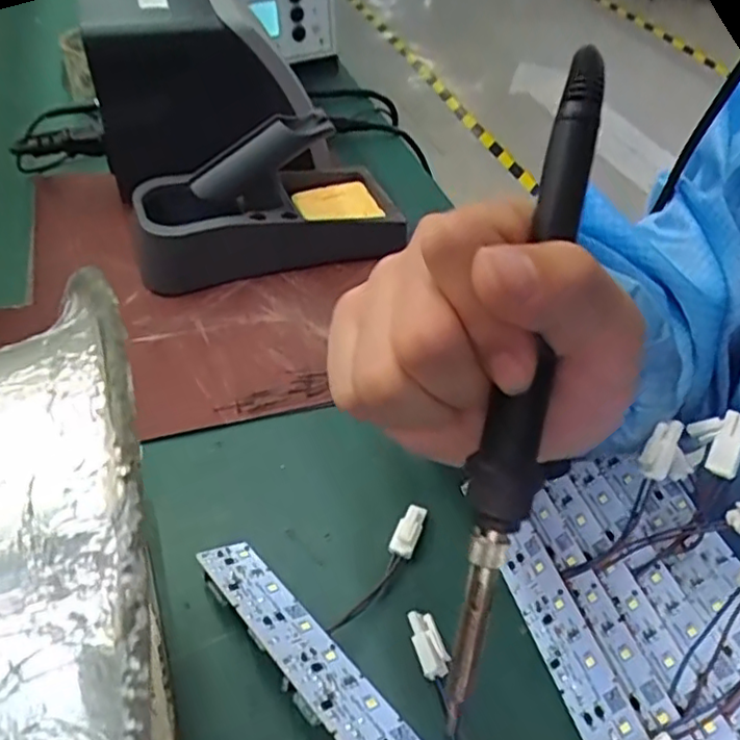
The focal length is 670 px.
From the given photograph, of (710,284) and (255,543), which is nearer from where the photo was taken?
(255,543)

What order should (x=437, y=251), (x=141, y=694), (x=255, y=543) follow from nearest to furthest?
(x=141, y=694), (x=437, y=251), (x=255, y=543)

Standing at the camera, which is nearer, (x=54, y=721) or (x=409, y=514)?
(x=54, y=721)

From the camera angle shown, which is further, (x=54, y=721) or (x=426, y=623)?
(x=426, y=623)

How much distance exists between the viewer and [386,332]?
193mm

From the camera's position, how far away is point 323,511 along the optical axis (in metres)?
0.312

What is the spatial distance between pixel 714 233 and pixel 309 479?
0.249m

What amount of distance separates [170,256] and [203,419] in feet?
0.368

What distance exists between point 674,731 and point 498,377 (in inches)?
5.85

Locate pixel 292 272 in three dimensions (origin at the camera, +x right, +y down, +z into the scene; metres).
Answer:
(-0.050, -0.063, 0.438)

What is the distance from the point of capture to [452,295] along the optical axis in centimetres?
17.6

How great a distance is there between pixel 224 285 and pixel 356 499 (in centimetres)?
17.7

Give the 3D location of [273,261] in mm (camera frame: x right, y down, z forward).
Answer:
(-61, -68, 427)

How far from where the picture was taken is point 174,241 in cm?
39.8

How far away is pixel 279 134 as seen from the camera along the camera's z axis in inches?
15.92

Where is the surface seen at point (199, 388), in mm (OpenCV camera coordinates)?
(-92, 10, 363)

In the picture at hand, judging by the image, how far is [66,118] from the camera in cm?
47.6

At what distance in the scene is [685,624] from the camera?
0.264 meters

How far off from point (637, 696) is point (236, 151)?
344 mm

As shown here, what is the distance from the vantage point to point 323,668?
0.238 meters

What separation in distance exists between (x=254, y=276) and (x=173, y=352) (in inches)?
3.06

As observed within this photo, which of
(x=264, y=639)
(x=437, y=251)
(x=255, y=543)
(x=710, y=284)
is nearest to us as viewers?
(x=437, y=251)

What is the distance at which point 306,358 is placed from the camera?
0.382 meters
